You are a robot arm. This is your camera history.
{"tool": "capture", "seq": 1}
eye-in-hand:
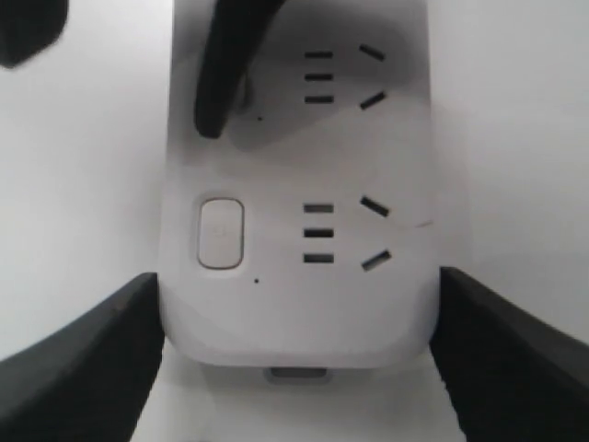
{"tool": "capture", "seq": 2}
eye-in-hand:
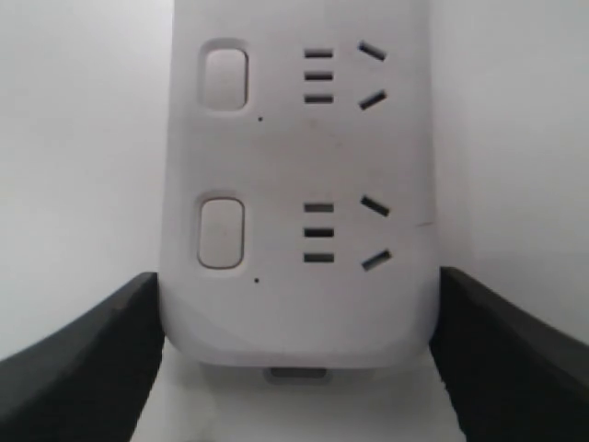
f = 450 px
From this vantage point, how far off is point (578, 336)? 134mm
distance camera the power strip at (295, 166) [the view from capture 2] 114mm
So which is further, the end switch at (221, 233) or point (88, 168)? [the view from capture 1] point (88, 168)
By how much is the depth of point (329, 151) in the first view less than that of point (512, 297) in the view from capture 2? 21mm
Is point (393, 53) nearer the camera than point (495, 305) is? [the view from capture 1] no
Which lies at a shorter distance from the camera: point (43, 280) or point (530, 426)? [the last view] point (530, 426)
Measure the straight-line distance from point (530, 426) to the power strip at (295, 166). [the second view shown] 72mm
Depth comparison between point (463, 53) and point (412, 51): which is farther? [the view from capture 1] point (463, 53)
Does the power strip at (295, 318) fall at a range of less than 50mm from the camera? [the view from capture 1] no
